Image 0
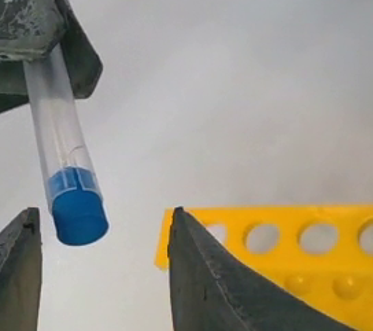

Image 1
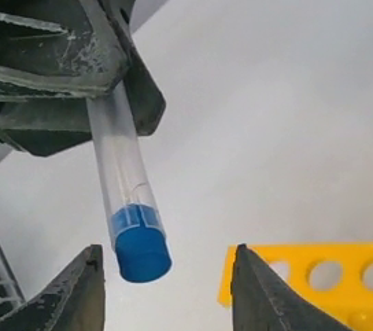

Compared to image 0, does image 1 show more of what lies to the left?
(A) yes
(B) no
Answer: (A)
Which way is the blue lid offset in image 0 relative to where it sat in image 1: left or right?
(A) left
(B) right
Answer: (A)
